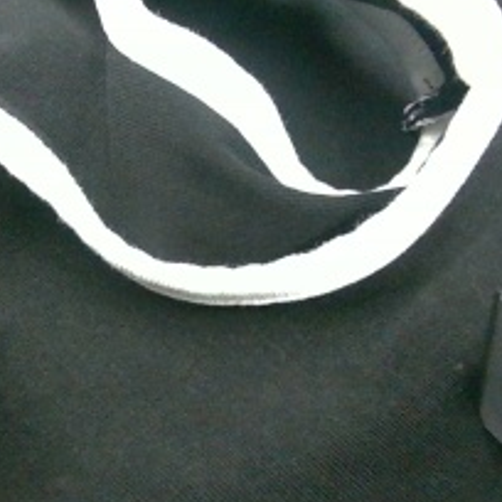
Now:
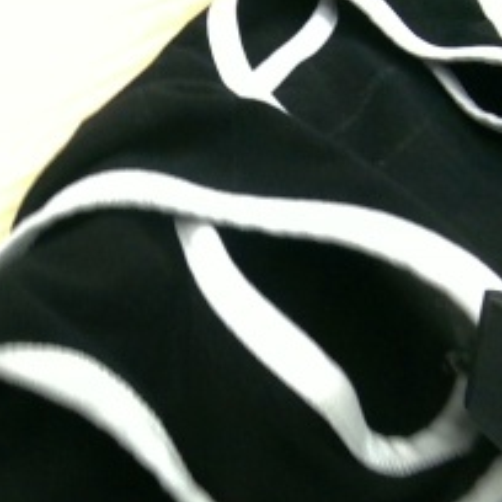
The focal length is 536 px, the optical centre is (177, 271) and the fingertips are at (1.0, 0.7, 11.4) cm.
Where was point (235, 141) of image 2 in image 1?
out of view
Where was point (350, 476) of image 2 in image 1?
[277, 195]
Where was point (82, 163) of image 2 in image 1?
out of view
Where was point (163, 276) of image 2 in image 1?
[73, 39]
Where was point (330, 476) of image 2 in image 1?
[255, 197]
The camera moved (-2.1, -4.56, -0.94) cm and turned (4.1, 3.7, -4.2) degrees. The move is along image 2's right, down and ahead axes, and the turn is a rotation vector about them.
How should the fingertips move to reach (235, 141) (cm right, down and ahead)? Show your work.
Same point in image 1: out of view, so can't triangulate
Estimated depth: about 13.0 cm
Right of the camera = (x - centre x) * depth / focal length = (235 - 177) * 13.0 / 536 = 1.4 cm
Down from the camera = (y - centre y) * depth / focal length = (141 - 271) * 13.0 / 536 = -3.2 cm
Offset = (right, down, depth) - fingertips = (1.4, -3.2, 13.0) - (1.0, 0.7, 11.4) = (0.4, -3.9, 1.6) cm
Between the fingers? no
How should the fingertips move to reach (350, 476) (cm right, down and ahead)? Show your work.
Same point in image 1: (277, 195)
Lens distortion: small
Corrected for the turn = (277, 195) rotated by (-4.1, -3.7, 4.2) degrees = (245, 240)
Shift in y = 240 - 476 = -236 px
Pixels from centre = 240 - 271 = -31 px
Depth = (focal length * move down - pixels from centre * move ahead) / shift = (536 * (-4.56) - (-31) * (-0.94)) / (-236) = (-2444.16 - 29.14) / (-236) = -2473.3 / (-236) = 10.5 cm
Right of the camera = (x - centre x) * depth / focal length = (350 - 177) * 10.5 / 536 = 3.4 cm
Down from the camera = (y - centre y) * depth / focal length = (476 - 271) * 10.5 / 536 = 4.0 cm
Offset = (right, down, depth) - fingertips = (3.4, 4.0, 10.5) - (1.0, 0.7, 11.4) = (2.4, 3.3, -0.9) cm
Between the fingers? no
